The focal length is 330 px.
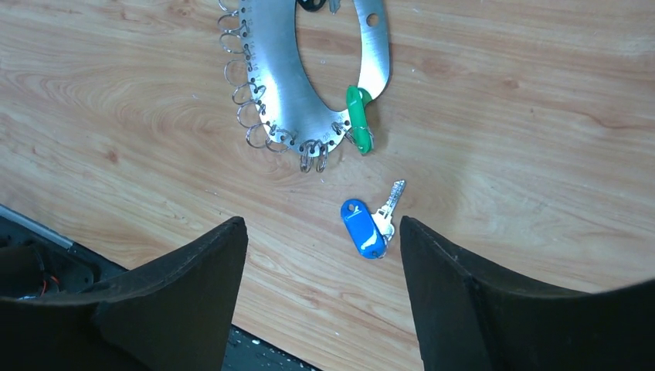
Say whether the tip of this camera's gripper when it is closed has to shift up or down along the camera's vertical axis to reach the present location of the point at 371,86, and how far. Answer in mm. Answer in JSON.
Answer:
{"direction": "up", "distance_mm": 88}

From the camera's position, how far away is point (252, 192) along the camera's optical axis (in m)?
0.291

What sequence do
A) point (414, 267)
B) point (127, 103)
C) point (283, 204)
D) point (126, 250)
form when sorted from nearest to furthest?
point (414, 267), point (283, 204), point (127, 103), point (126, 250)

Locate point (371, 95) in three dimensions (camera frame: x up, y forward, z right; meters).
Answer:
(0.064, 0.243, 0.034)

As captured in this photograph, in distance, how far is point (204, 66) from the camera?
0.966 ft

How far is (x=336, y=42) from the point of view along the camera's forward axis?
25.0cm

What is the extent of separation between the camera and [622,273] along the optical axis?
0.204 metres

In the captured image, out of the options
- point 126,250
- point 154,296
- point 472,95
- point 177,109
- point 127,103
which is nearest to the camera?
point 154,296

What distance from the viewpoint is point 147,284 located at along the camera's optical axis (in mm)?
75

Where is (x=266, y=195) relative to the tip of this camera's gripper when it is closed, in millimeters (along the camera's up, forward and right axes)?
(8, 137, -43)

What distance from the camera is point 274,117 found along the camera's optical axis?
0.273 meters

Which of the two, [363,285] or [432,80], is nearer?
[432,80]

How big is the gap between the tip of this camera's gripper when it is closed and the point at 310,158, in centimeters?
12.4

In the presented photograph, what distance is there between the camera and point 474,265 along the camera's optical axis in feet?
0.282

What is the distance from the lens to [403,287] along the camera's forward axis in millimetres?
254

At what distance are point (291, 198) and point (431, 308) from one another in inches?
7.37

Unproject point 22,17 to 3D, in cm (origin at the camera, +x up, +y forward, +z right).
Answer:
(18.8, 37.3, -34.2)

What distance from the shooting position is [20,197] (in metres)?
0.411

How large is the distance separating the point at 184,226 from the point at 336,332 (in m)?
0.175

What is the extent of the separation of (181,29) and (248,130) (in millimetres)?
115

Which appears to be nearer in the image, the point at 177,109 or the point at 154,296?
the point at 154,296

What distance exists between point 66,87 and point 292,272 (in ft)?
1.060

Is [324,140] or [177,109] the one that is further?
[177,109]

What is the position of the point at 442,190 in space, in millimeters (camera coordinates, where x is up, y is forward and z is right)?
(-5, 236, 84)

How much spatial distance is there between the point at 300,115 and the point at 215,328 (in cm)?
18.9

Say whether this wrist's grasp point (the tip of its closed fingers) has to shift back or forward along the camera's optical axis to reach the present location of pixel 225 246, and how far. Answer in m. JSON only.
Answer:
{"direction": "back", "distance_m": 0.032}

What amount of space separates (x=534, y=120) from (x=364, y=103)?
0.111 m
